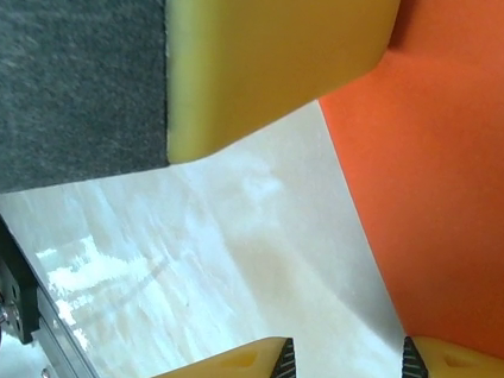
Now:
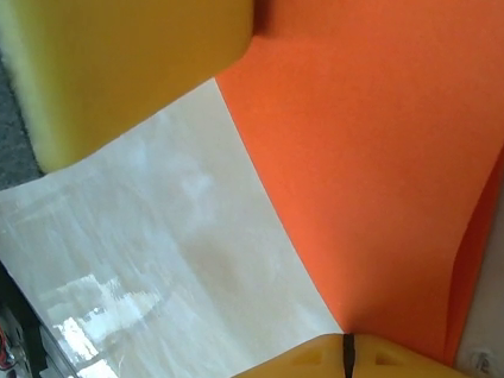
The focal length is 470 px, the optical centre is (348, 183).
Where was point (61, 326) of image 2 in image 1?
[60, 289]
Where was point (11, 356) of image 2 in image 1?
[3, 313]
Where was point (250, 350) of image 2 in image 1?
hidden
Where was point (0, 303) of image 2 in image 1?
out of view
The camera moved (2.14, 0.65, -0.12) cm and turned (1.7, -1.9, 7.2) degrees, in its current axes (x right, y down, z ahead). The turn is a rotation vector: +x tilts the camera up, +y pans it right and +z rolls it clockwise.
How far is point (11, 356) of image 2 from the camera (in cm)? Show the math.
Same point in image 1: (3, 313)
Lens distortion: too large to triangulate
Depth by eye: about 35.9 cm
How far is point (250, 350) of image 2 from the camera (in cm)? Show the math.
Same point in image 1: hidden, so can't triangulate
Depth by eye: about 12.4 cm
